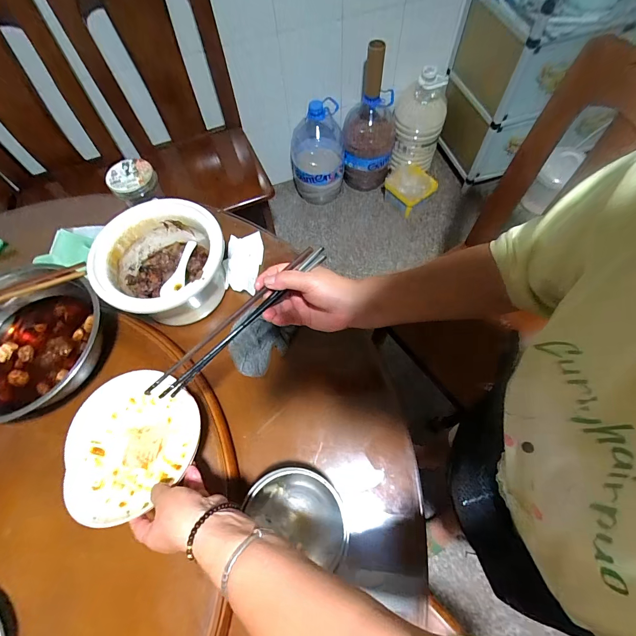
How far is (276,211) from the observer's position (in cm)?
166.6

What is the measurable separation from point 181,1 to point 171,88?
237mm

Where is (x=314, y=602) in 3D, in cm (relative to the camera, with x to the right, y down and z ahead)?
(-0.3, 20.3, 23.9)

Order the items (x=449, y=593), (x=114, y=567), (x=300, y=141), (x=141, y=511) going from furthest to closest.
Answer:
(x=300, y=141), (x=449, y=593), (x=114, y=567), (x=141, y=511)

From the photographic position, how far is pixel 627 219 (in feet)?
0.77

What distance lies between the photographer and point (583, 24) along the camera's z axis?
0.95 metres

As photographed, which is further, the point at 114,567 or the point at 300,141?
the point at 300,141

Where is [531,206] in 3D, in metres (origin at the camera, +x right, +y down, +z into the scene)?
(0.939, -0.488, 1.463)

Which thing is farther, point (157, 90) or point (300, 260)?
point (157, 90)

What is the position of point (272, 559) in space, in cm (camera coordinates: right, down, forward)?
(-3.7, 19.5, 27.0)

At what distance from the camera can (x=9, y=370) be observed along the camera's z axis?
0.52 metres

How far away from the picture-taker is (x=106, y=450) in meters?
0.46

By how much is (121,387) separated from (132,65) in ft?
3.51

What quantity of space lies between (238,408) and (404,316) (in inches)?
12.48

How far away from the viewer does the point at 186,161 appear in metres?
1.33

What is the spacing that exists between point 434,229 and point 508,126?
0.46 meters

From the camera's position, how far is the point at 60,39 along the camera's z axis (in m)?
0.94

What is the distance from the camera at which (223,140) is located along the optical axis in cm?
129.5

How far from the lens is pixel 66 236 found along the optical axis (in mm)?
619

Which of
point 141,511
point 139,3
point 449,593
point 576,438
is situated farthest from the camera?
point 449,593

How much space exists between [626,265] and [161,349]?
58.9cm

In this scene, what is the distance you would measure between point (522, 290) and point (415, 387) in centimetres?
86.7

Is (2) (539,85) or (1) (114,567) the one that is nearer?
(1) (114,567)
